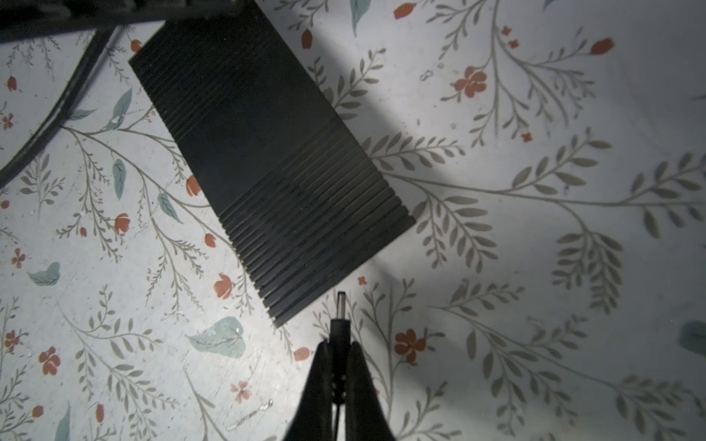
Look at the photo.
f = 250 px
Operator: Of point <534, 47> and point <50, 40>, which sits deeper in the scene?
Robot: point <50, 40>
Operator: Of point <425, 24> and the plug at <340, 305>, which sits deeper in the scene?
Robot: point <425, 24>
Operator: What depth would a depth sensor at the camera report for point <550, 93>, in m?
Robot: 0.105
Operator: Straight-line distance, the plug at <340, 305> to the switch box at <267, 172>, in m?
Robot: 0.058
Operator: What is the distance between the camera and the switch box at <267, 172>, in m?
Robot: 0.102
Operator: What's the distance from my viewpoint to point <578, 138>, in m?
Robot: 0.102
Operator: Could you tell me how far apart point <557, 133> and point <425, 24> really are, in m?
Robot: 0.075
